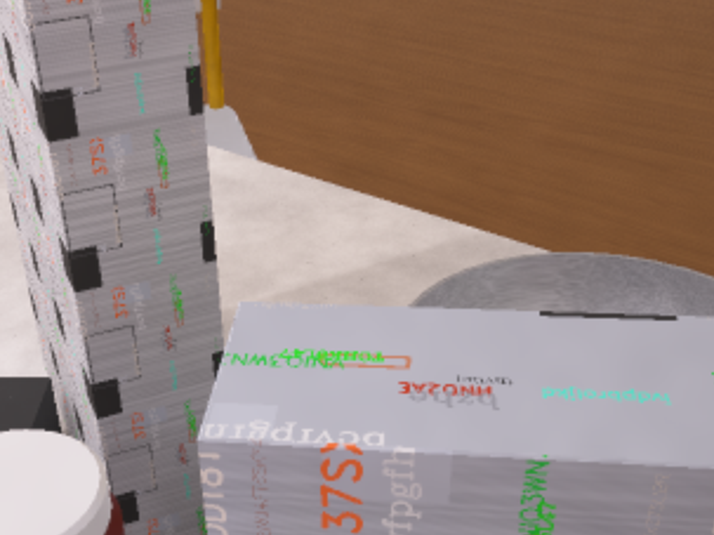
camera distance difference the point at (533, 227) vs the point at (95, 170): 2.084 metres
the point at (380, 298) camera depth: 0.685 metres
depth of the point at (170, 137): 0.366 metres
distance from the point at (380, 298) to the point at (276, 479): 0.440 metres
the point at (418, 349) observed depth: 0.275 metres
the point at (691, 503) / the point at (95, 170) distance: 0.225 metres
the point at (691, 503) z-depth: 0.242 metres
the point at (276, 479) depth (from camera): 0.247 metres
